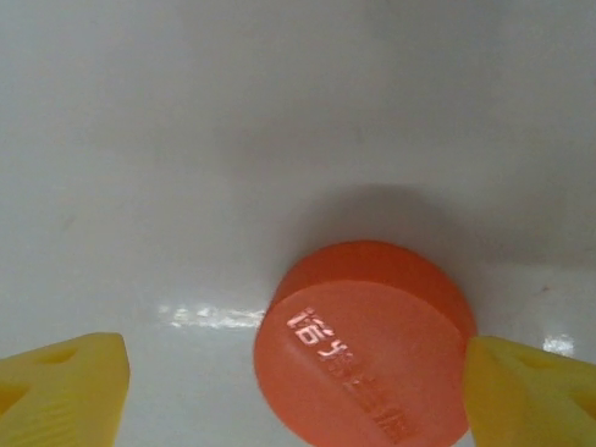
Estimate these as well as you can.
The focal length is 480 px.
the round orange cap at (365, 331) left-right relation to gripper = right
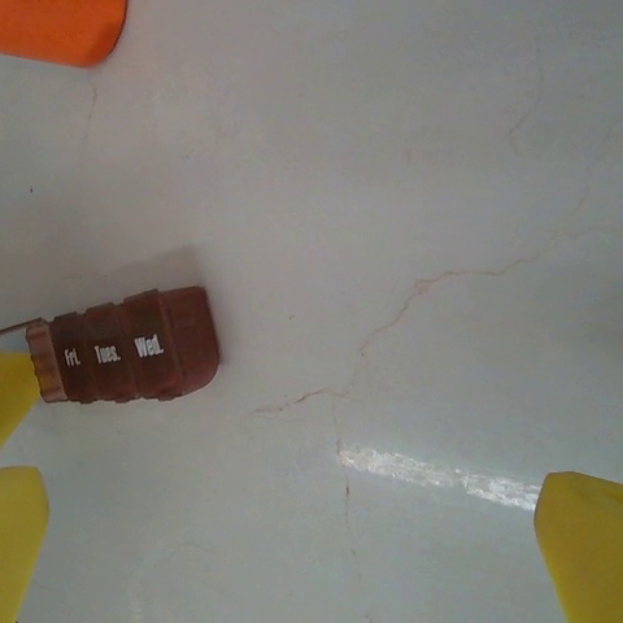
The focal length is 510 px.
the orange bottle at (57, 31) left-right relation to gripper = left
